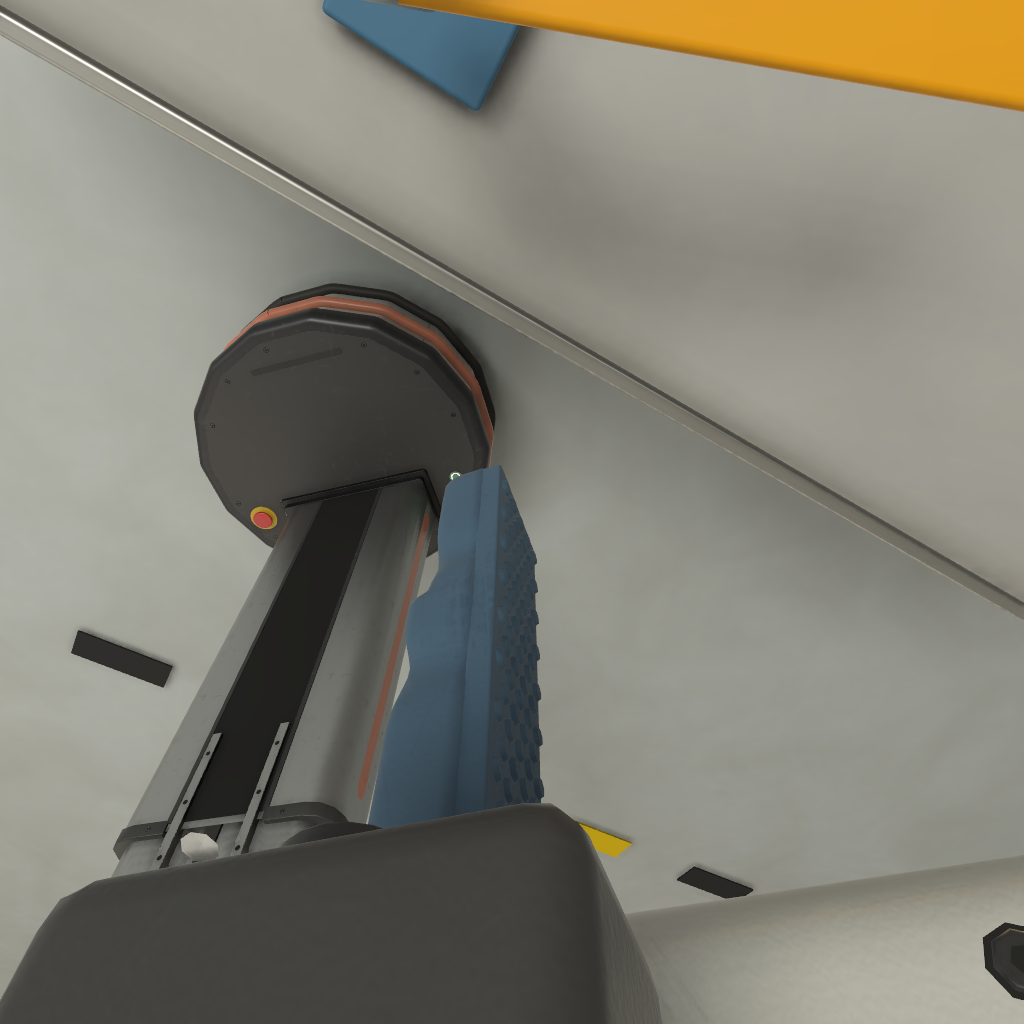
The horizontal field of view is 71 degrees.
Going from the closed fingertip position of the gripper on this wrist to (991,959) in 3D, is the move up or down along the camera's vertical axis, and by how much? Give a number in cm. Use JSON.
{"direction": "down", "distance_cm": 2.7}

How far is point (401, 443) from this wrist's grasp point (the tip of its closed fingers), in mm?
1062

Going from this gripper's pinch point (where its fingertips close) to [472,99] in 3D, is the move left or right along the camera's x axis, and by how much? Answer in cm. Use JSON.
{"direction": "left", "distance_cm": 2.3}

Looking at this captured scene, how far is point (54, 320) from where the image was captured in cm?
133.4

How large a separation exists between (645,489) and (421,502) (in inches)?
20.95

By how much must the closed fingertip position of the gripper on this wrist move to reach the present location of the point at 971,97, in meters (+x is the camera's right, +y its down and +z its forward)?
(0.143, -0.130, 0.088)

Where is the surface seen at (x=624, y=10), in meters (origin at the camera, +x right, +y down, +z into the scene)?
(0.034, -0.152, 0.215)

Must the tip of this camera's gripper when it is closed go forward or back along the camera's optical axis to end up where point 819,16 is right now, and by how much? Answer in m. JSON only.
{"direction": "forward", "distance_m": 0.077}

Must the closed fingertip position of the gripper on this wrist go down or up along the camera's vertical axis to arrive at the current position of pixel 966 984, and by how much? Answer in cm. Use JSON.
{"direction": "down", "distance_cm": 2.8}

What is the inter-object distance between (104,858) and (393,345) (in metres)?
2.252

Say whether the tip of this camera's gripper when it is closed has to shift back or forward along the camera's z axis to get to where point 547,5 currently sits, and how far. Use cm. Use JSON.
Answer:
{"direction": "forward", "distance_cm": 7.8}

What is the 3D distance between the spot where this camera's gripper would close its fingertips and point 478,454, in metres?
1.052

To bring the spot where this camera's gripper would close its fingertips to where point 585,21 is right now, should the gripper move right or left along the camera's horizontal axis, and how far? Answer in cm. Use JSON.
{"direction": "right", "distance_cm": 2.0}

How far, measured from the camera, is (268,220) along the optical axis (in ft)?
3.998

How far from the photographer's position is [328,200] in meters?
0.467

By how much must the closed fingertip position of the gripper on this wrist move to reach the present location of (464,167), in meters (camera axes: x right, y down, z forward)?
(-0.029, -0.197, 0.272)

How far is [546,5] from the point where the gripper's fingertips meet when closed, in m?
0.171

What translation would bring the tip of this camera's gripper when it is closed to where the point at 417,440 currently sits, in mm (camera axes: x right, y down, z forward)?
(-158, -117, 1035)

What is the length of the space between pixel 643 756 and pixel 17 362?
174.7cm

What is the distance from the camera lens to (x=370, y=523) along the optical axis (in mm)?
1117
